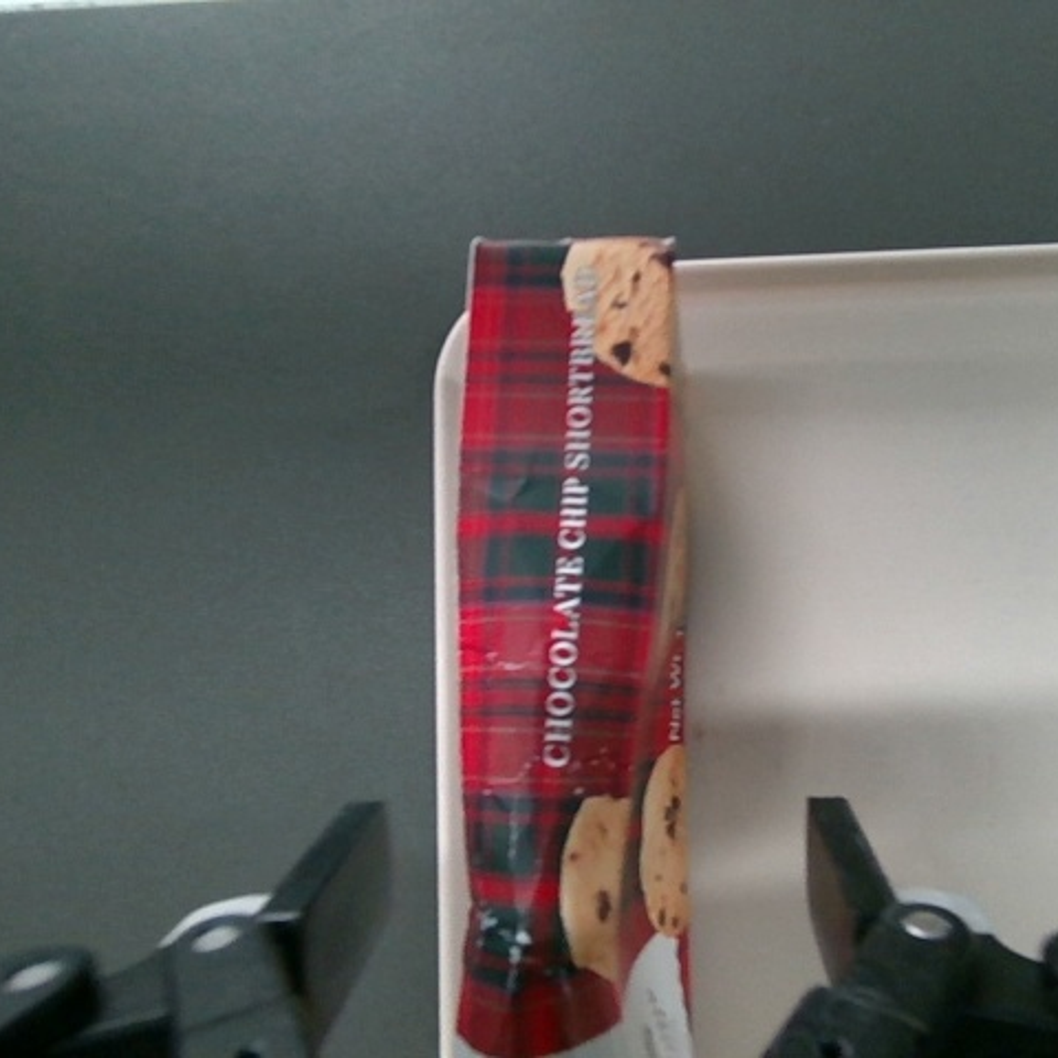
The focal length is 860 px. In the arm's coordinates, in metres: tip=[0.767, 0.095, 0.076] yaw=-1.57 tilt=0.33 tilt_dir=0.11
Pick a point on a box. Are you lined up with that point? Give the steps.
Box: pixel (565, 640)
Spot straight below the gripper: (590, 814)
Error right in the image ≈ -0.003 m
Error up in the image ≈ 0.032 m
Image right, in the arm's axes = (cos(yaw), sin(yaw)) = (cos(-1.57), sin(-1.57)) = (0.001, -1.000)
Image up, in the arm's axes = (-sin(yaw), cos(yaw)) = (1.000, 0.001)
Move = error right × image right + error up × image up = -0.003 × (0.001, -1.000) + 0.032 × (1.000, 0.001) = (0.032, 0.003) m
Target = tip + move = (0.767, 0.095) + (0.032, 0.003) = (0.799, 0.098) m
Length of the move = √(0.032² + 0.003²) = 0.032 m
Lined up (within 0.02 m)? 0.032 ≥ 0.02, so no
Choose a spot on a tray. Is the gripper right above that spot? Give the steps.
Tray: pixel (1001, 554)
Spot straight below the gripper: (590, 814)
Error right in the image ≈ 0.106 m
Error up in the image ≈ 0.058 m
Image right, in the arm's axes = (cos(yaw), sin(yaw)) = (cos(-1.57), sin(-1.57)) = (0.001, -1.000)
Image up, in the arm's axes = (-sin(yaw), cos(yaw)) = (1.000, 0.001)
Move = error right × image right + error up × image up = 0.106 × (0.001, -1.000) + 0.058 × (1.000, 0.001) = (0.058, -0.106) m
Target = tip + move = (0.767, 0.095) + (0.058, -0.106) = (0.825, -0.011) m
Length of the move = √(0.058² + (-0.106)²) = 0.121 m
Lined up (within 0.02 m)? 0.121 ≥ 0.02, so no
